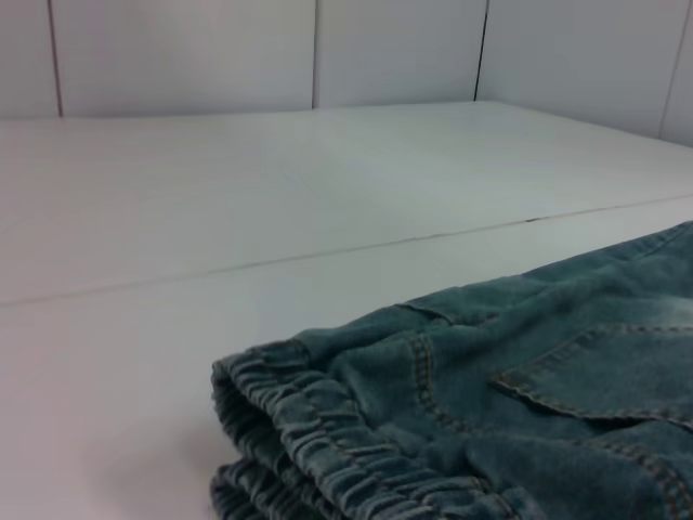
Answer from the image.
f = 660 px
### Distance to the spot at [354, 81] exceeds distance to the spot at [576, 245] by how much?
21.8 inches.

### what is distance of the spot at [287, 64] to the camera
40.6 inches.

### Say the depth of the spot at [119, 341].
14.4 inches.

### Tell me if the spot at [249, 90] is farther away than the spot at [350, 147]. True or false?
True.

